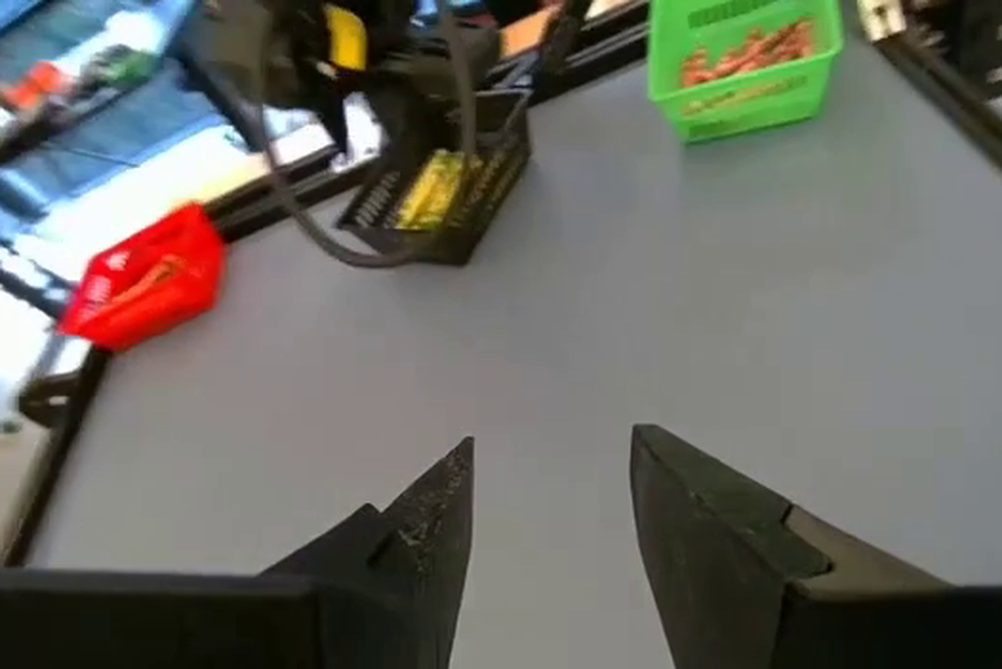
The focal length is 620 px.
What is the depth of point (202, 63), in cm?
200.5
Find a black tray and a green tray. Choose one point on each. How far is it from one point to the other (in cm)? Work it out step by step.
Black tray: at (503, 134), depth ≈ 47.3 cm
Green tray: at (762, 98), depth ≈ 39.9 cm
Offset in the image plane ≈ 16.7 cm
Depth offset = 47.3 − 39.9 = 7.4 cm
Distance = √(offset in the image plane² + depth offset²) = √(16.7² + 7.4²) = 18.3 cm
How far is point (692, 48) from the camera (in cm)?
49.1
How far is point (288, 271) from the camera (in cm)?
58.0
